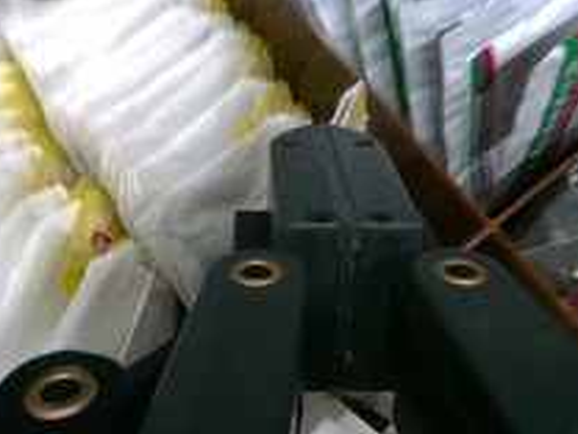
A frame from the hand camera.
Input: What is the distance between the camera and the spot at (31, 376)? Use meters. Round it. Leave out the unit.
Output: 0.06
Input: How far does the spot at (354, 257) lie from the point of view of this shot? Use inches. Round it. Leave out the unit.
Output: 4
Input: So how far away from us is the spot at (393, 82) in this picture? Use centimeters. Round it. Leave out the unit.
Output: 16
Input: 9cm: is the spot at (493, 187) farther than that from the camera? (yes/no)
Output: yes
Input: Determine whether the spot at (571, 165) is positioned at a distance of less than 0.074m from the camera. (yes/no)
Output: no
